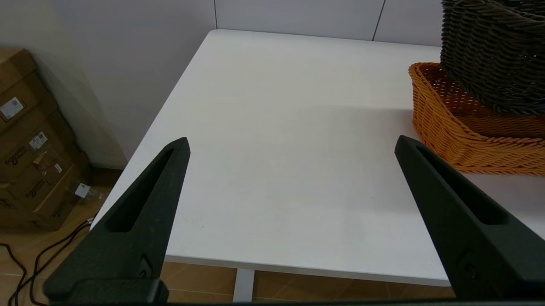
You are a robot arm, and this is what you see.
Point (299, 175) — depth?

37.3cm.

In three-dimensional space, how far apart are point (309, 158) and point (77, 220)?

114.9cm.

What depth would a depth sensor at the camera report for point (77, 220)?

111.3cm.

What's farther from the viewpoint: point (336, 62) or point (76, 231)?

Point (76, 231).

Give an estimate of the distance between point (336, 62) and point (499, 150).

37.4cm.

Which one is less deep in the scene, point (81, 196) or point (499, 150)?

Point (499, 150).

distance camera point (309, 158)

39.7cm.

